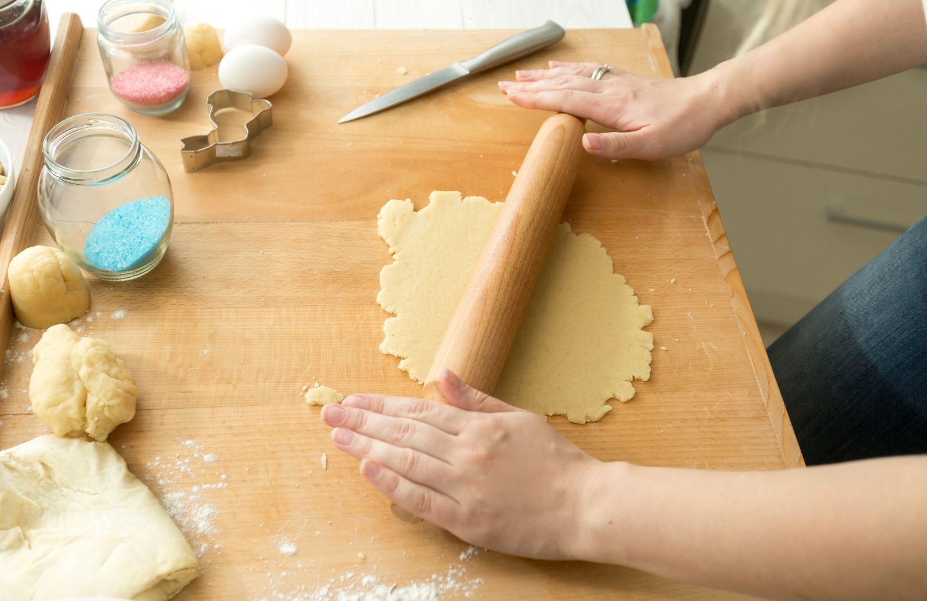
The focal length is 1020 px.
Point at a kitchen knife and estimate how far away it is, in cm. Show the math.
Position in the image: (463, 69)
Edge pixels: (338, 121), (563, 29)
Apparent size = √((563 - 338)² + (121 - 29)²) = 243 px
True size ≈ 21.7 cm
Depth = focal length · true size / apparent size = 1020 · 21.7 / 243 = 91.1 cm
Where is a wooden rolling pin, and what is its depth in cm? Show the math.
Position in the image: (507, 266)
Edge pixels: (401, 519), (571, 116)
Apparent size = √((571 - 401)² + (519 - 116)²) = 437 px
True size ≈ 31.4 cm
Depth = focal length · true size / apparent size = 1020 · 31.4 / 437 = 73.3 cm
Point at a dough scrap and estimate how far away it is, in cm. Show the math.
Position in the image: (556, 319)
Edge pixels: (380, 234), (649, 373)
Apparent size = √((649 - 380)² + (373 - 234)²) = 303 px
True size ≈ 22.5 cm
Depth = focal length · true size / apparent size = 1020 · 22.5 / 303 = 75.7 cm
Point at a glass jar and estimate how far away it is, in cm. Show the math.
Position in the image: (105, 196)
Edge pixels: (73, 117), (137, 276)
Apparent size = √((137 - 73)² + (276 - 117)²) = 171 px
True size ≈ 12.2 cm
Depth = focal length · true size / apparent size = 1020 · 12.2 / 171 = 72.8 cm
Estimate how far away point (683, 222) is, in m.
0.821
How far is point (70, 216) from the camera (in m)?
0.712
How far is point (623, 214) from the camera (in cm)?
82.5
